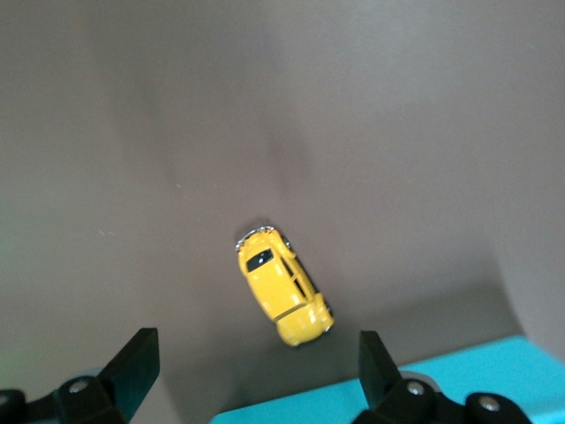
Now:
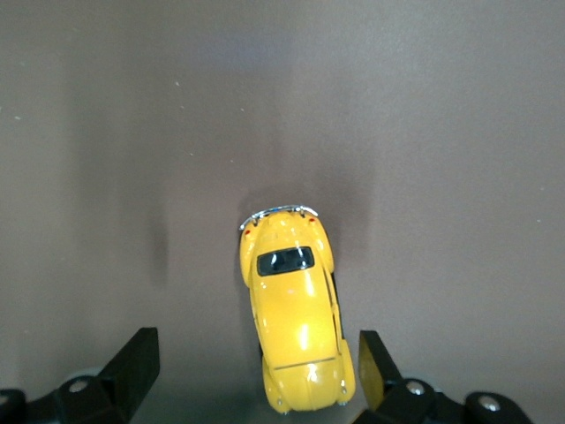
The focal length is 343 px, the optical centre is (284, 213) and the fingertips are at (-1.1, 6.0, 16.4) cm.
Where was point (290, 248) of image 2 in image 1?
[257, 252]
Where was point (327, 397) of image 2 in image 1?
[317, 330]
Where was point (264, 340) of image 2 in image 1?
[264, 307]
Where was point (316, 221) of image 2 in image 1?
[273, 232]
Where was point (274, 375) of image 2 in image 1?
[279, 325]
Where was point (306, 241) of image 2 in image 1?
[268, 246]
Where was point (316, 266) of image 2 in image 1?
[275, 258]
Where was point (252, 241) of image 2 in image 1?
[242, 255]
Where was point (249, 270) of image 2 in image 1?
[244, 271]
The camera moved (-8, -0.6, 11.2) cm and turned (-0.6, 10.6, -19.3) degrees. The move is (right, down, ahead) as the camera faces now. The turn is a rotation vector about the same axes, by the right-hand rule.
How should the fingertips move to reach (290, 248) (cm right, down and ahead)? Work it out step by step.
Same point in image 1: (257, 252)
Lens distortion: small
With the camera's turn undone = (257, 252) rotated by (0.6, -10.6, 19.3) degrees = (181, 227)
Shift in x = 181 - 290 = -109 px
Pixels from centre = 181 - 284 = -103 px
Depth = (focal length * move right - pixels from centre * move ahead) / shift = (343 * (-8) - (-103) * 11.2) / (-109) = (-2744 - (-1153.6)) / (-109) = -1590.4 / (-109) = 14.6 cm
Right of the camera = (x - centre x) * depth / focal length = (290 - 284) * 14.6 / 343 = 0.3 cm
Down from the camera = (y - centre y) * depth / focal length = (248 - 213) * 14.6 / 343 = 1.5 cm
From the fingertips = (right, down, depth) - fingertips = (0.3, 1.5, 14.6) - (-1.1, 6.0, 16.4) = (1.4, -4.5, -1.8) cm
If I closed now, would that point be between the fingertips? no
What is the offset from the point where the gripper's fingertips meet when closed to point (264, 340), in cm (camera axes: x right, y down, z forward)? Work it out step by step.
Same point in image 1: (264, 307)
Lens distortion: small
With the camera's turn undone = (264, 307) rotated by (0.6, -10.6, 19.3) degrees = (169, 283)
Shift in x = 169 - 264 = -95 px
Pixels from centre = 169 - 284 = -115 px
Depth = (focal length * move right - pixels from centre * move ahead) / shift = (343 * (-8) - (-115) * 11.2) / (-95) = (-2744 - (-1288)) / (-95) = -1456 / (-95) = 15.3 cm
Right of the camera = (x - centre x) * depth / focal length = (264 - 284) * 15.3 / 343 = -0.9 cm
Down from the camera = (y - centre y) * depth / focal length = (340 - 213) * 15.3 / 343 = 5.7 cm
From the fingertips = (right, down, depth) - fingertips = (-0.9, 5.7, 15.3) - (-1.1, 6.0, 16.4) = (0.2, -0.3, -1.1) cm
If I closed now, would that point be between the fingertips? yes
